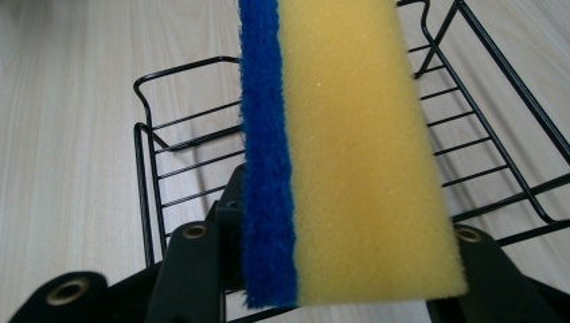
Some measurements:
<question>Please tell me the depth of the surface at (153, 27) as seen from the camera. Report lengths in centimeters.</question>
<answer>27.1 centimeters</answer>
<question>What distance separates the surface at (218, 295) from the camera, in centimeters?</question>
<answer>6.2 centimeters</answer>
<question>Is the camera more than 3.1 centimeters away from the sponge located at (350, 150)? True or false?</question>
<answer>true</answer>
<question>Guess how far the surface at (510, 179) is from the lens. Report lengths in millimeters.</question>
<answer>182 millimeters</answer>
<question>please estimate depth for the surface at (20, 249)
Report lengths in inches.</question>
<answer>8.0 inches</answer>
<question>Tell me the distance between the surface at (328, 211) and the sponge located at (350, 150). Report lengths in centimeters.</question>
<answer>1.4 centimeters</answer>
